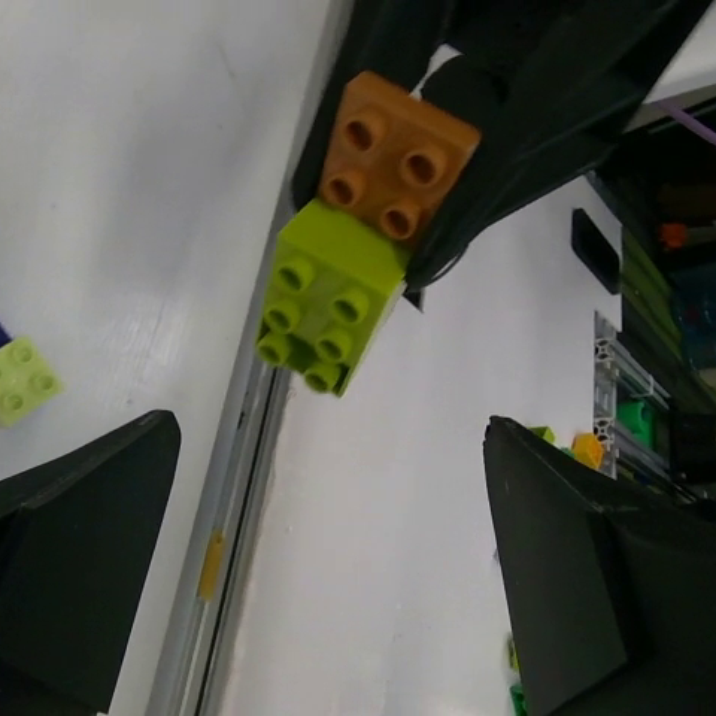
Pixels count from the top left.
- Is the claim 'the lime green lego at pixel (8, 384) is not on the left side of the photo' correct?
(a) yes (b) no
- (b)
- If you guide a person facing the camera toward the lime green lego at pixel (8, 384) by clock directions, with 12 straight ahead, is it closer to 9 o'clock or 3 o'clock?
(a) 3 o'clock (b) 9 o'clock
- (a)
